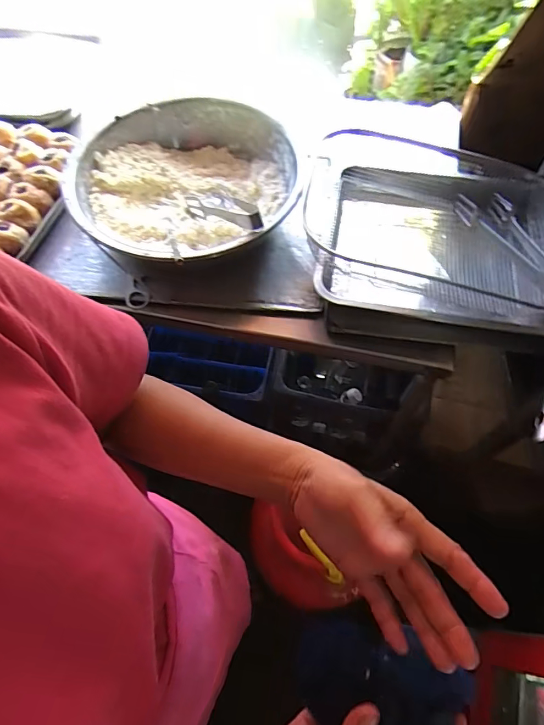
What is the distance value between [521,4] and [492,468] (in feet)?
2.641

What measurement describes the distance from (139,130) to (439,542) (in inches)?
26.02

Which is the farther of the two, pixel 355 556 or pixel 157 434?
pixel 157 434

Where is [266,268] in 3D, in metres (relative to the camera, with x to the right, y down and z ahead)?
(-0.008, -0.135, 0.628)

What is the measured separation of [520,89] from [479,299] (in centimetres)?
39.8

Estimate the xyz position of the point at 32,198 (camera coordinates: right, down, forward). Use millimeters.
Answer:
(-341, -233, 623)

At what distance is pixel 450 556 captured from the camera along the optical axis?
0.278 meters

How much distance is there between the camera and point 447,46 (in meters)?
1.203

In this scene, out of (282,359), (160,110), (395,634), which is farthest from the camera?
(282,359)

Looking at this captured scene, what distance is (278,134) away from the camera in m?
0.630

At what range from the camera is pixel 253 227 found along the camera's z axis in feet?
1.795

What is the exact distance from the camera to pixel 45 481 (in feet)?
0.714

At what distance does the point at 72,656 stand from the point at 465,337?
523 millimetres

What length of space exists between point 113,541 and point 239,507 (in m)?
0.873

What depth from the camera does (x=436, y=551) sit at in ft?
0.923

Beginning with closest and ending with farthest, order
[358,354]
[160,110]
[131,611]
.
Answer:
[131,611] < [358,354] < [160,110]

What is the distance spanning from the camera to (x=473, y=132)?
805 mm

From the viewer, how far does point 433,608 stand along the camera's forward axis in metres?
0.279

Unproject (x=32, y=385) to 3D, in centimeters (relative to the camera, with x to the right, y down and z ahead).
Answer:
(-12.6, 1.2, 23.0)

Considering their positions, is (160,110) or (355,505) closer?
(355,505)

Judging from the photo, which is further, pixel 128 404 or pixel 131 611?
pixel 128 404

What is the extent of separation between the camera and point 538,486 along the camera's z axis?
2.752 ft

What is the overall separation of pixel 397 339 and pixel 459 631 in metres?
0.358
